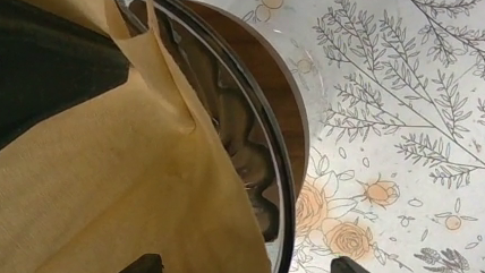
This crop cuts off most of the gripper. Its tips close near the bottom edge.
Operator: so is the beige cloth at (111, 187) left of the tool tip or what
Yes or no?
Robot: Yes
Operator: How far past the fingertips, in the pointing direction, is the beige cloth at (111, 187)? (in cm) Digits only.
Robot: 1.8
